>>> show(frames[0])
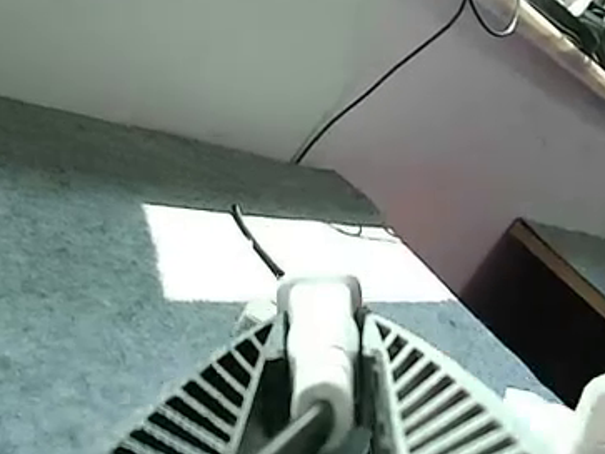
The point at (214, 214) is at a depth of 562mm.
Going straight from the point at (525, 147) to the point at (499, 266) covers 280mm.
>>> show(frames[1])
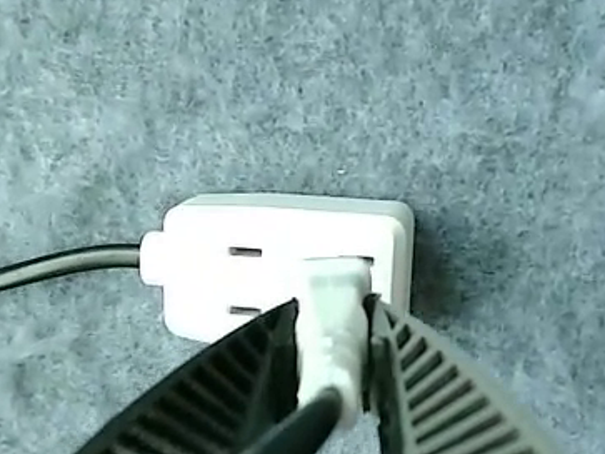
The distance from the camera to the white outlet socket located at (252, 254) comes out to 151mm.
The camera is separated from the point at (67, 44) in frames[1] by 167mm.
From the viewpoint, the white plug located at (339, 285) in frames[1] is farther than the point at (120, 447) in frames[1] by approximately 39mm.
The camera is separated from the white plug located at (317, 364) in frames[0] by 114mm.
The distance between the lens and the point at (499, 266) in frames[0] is 1233mm.
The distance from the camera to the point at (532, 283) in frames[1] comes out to 155mm.
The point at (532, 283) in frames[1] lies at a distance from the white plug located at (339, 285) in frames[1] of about 47mm.
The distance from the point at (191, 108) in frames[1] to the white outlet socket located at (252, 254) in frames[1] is 36mm.
